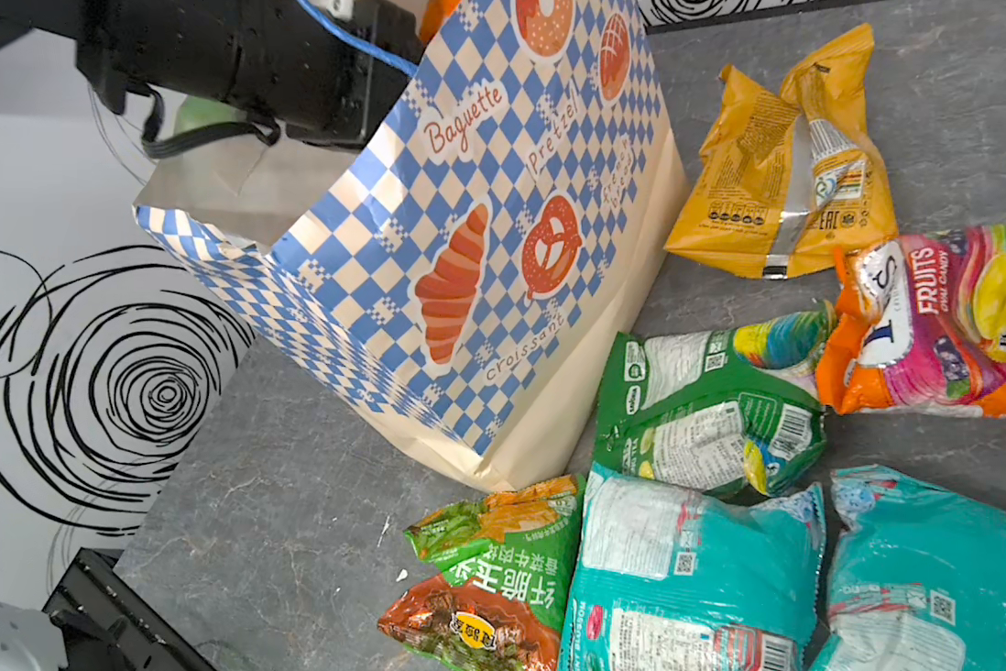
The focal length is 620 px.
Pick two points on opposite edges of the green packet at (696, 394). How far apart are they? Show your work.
Actual span ≈ 15.2 cm
Edge pixels: (601, 386), (823, 405)
Apparent span = √((823 − 601)² + (405 − 386)²) = 223 px
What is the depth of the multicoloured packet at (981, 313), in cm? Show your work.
Actual span ≈ 10.3 cm
Edge pixels: (971, 228), (995, 415)
Apparent span = √((995 − 971)² + (415 − 228)²) = 189 px
Distance = focal length × actual span ÷ apparent span = 620 × 10.3 ÷ 189 = 33.8 cm
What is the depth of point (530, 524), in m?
0.390
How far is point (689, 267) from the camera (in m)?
0.488
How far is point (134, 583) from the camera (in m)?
0.630
